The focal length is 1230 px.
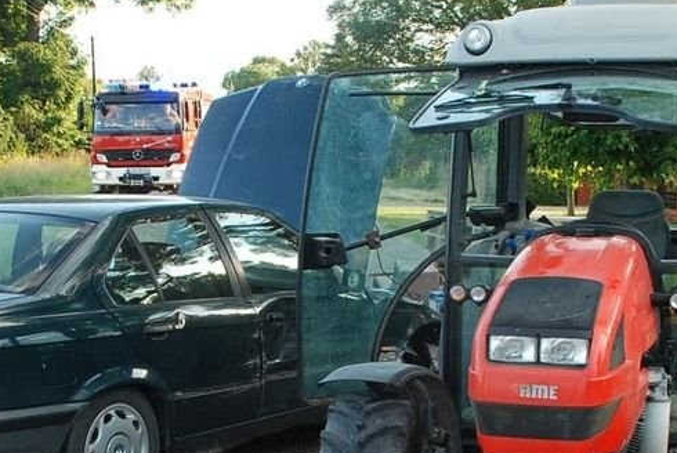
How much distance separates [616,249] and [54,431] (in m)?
2.67

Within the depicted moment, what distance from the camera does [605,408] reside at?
417 cm

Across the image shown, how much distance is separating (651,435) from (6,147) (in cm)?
4814

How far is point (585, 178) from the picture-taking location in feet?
26.7

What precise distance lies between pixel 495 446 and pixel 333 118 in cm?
248

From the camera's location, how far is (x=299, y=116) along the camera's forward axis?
38.2 ft

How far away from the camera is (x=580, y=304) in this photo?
4.31 metres

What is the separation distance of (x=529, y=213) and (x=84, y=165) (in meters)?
37.8

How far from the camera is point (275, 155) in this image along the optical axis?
38.3 feet

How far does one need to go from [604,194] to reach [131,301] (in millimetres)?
2395

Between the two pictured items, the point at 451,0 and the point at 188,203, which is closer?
the point at 188,203

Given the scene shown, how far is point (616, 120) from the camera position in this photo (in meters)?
4.82

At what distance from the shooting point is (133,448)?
601cm

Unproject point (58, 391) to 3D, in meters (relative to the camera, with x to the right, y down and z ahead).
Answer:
(-1.29, 0.76, 5.67)

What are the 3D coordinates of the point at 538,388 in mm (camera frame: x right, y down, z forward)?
(678, 551, 4141)

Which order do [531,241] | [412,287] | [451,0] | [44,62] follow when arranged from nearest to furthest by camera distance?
[531,241] → [412,287] → [451,0] → [44,62]

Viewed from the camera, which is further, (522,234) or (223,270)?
(223,270)

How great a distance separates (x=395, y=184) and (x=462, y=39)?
1.53 meters

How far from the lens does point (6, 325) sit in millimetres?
5557

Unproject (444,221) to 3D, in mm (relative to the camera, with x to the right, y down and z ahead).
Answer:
(519, -23, 6027)

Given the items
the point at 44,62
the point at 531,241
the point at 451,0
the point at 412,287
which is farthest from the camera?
the point at 44,62

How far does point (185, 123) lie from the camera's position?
2975 centimetres

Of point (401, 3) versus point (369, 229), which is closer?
point (369, 229)
